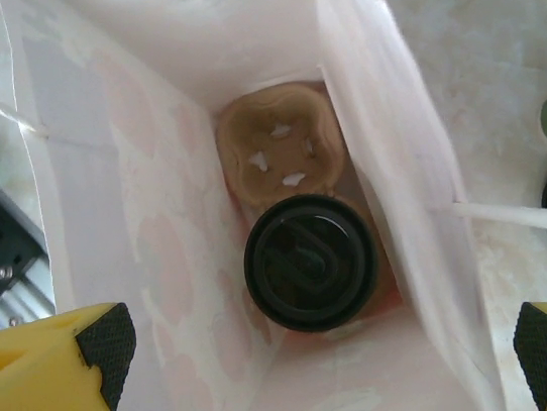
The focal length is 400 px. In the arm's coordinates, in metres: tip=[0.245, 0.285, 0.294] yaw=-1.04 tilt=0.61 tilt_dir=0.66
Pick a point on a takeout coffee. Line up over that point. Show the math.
Takeout coffee: pixel (310, 262)
Going straight down, the gripper lands at: (346, 267)
Gap right in the image ≈ -0.024 m
Gap up in the image ≈ 0.003 m
Image right, in the arm's axes = (cos(yaw), sin(yaw)) = (cos(-1.04), sin(-1.04)) = (0.506, -0.862)
Image up, in the arm's axes = (-sin(yaw), cos(yaw)) = (0.862, 0.506)
Move = gap right × image right + gap up × image up = -0.024 × (0.506, -0.862) + 0.003 × (0.862, 0.506) = (-0.010, 0.022) m
New position = tip + move = (0.245, 0.285) + (-0.010, 0.022) = (0.235, 0.307) m
Distance to move = √((-0.010)² + 0.022²) = 0.024 m
Lined up already (within 0.02 m)? 0.024 ≥ 0.02, so no
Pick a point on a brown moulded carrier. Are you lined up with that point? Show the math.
Brown moulded carrier: pixel (278, 148)
Going straight down, the gripper lands at: (346, 267)
Gap right in the image ≈ -0.065 m
Gap up in the image ≈ 0.097 m
Image right, in the arm's axes = (cos(yaw), sin(yaw)) = (cos(-1.04), sin(-1.04)) = (0.506, -0.862)
Image up, in the arm's axes = (-sin(yaw), cos(yaw)) = (0.862, 0.506)
Move = gap right × image right + gap up × image up = -0.065 × (0.506, -0.862) + 0.097 × (0.862, 0.506) = (0.051, 0.105) m
New position = tip + move = (0.245, 0.285) + (0.051, 0.105) = (0.296, 0.390) m
Distance to move = √(0.051² + 0.105²) = 0.117 m
Lined up (within 0.02 m)? 0.117 ≥ 0.02, so no
